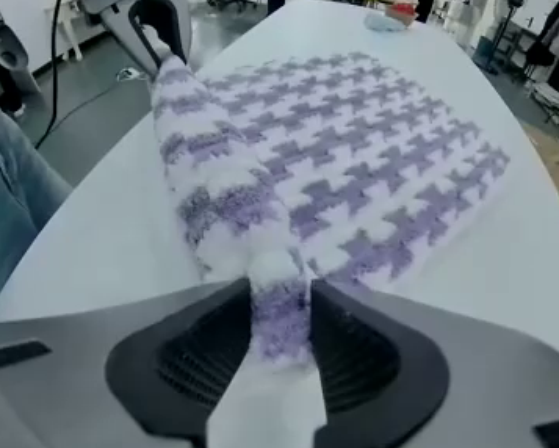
How far from the camera would you say the point at (304,182) is? No need to be exact.
214 mm
Measure how much further back the point at (118,107) is relative to the point at (254,242). No need to be exact.
1671 mm
Of the point at (90,226) and the point at (298,284), which one is farther from the camera?
the point at (90,226)
How far away from the viewer does the point at (179,231) sit? No need to be exact.
194 mm
